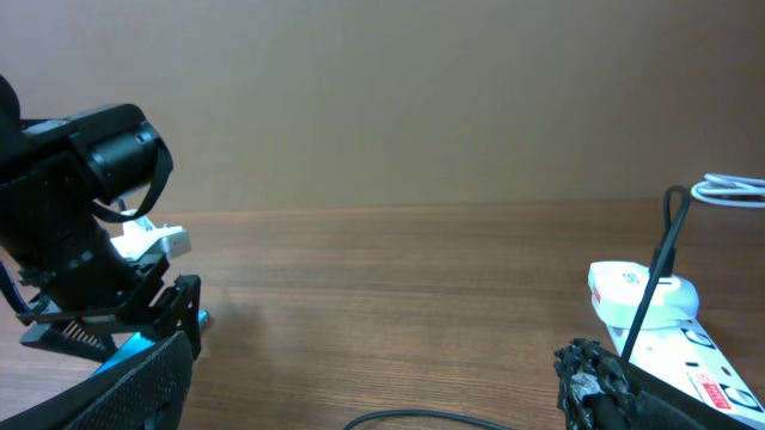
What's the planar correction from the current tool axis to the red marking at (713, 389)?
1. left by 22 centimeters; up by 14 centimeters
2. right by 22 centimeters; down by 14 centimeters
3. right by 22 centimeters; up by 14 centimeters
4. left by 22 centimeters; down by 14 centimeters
2.
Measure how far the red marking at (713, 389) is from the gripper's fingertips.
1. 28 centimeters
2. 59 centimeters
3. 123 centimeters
1.
